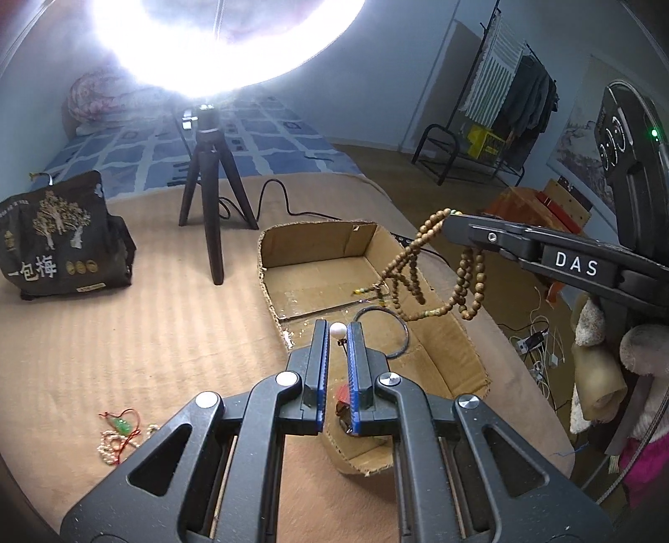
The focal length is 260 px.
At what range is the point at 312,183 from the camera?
1.665 ft

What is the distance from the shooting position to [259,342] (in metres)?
0.25

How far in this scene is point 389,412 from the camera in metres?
0.07

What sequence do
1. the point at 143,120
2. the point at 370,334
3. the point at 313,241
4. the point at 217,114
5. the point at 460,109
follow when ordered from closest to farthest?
the point at 217,114 → the point at 370,334 → the point at 313,241 → the point at 143,120 → the point at 460,109

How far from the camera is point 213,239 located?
0.27 metres

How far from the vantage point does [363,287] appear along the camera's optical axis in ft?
1.09

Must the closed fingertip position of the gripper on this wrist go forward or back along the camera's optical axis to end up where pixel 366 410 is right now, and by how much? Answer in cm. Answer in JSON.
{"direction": "back", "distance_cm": 6.0}

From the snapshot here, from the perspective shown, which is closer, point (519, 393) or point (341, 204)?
point (519, 393)

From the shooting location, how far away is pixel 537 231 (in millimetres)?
80

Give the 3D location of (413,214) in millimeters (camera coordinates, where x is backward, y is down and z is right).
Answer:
(-1248, -248, 393)

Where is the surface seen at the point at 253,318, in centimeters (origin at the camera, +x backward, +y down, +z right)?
(-26.9, 6.0, -9.0)

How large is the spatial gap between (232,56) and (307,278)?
266mm

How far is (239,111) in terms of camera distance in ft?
2.81

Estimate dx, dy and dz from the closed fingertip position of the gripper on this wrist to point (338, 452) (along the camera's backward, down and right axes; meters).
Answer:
(-0.009, 0.092, 0.002)

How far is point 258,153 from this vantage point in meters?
0.59

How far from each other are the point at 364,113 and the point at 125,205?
1703 millimetres

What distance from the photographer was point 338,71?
4.216ft

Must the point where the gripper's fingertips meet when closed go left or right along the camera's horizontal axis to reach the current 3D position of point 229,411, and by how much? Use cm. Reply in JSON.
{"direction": "left", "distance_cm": 3.2}

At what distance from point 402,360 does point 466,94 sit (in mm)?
1840

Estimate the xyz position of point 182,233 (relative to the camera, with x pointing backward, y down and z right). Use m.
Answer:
(-0.326, -0.044, -0.224)

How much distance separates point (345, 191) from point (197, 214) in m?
0.29

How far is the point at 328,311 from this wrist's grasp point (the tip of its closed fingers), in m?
0.16

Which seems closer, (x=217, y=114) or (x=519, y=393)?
(x=217, y=114)

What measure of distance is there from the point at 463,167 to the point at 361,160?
1252 millimetres

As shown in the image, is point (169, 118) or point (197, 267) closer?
point (197, 267)

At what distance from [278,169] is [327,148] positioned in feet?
0.82

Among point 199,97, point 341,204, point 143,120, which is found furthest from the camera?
point 143,120
